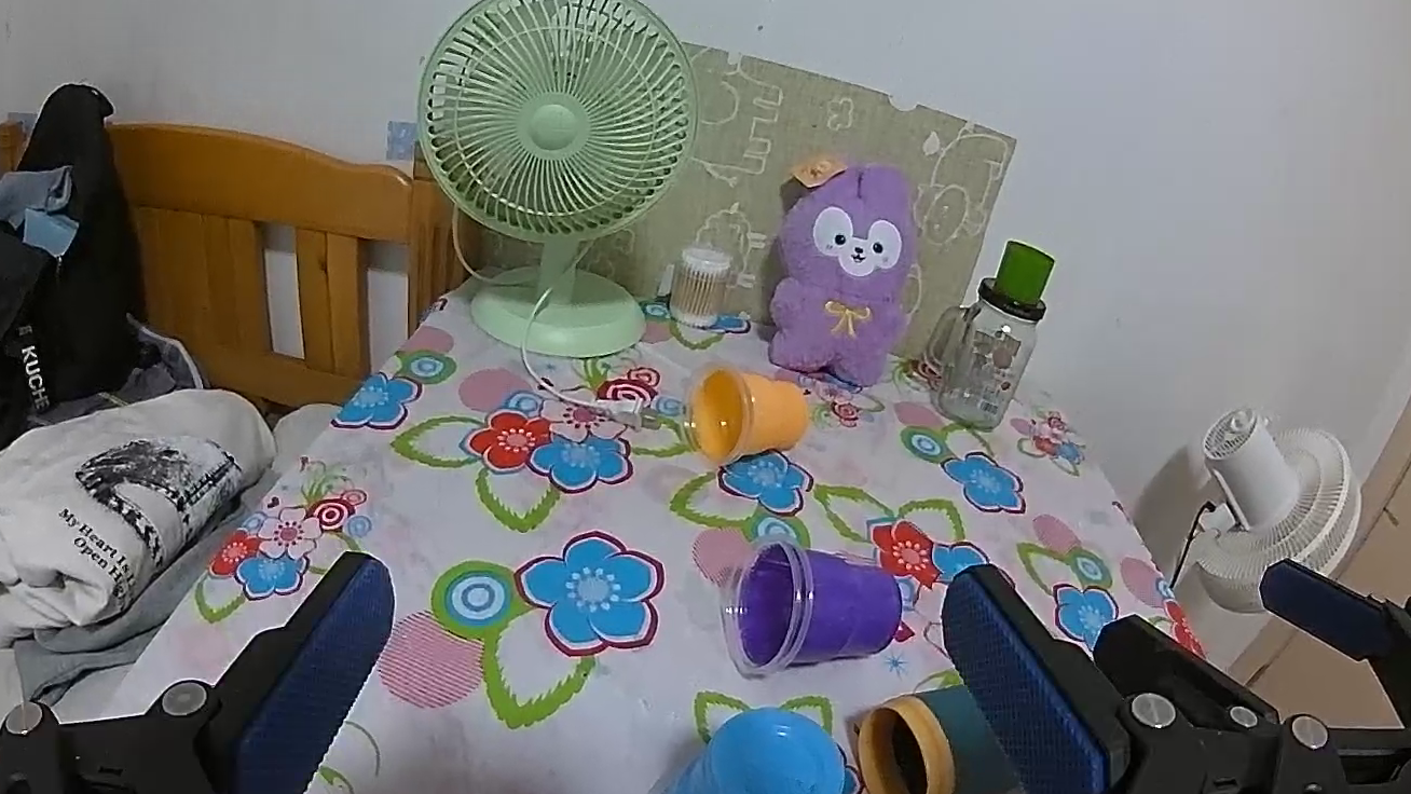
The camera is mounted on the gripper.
### Reading the photo row by row from the bottom, which of the purple cup near 814,606 or the purple plush toy would you reach first?
The purple cup

### To swap the places of the green desk fan and the purple cup near 814,606, which way in the image must the green desk fan move, right or left?
Right

### If something is placed just right of the purple plush toy in the picture, is it on the side of the purple plush toy that faces the green desk fan?
No

### If a portrait-mode effect kept the foreground crisp and blurred the background, which of the swab jar or the green desk fan would end up blurrier?
The swab jar

